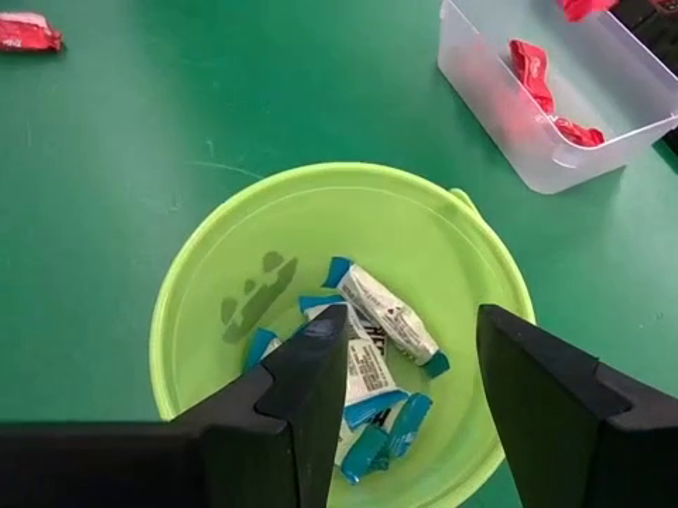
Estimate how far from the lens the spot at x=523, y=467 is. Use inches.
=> 3.2
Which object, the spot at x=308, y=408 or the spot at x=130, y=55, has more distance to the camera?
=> spot at x=130, y=55
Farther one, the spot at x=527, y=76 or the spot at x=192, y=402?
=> spot at x=527, y=76
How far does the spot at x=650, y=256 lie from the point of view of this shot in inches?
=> 12.9
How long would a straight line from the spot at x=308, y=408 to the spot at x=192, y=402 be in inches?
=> 5.2
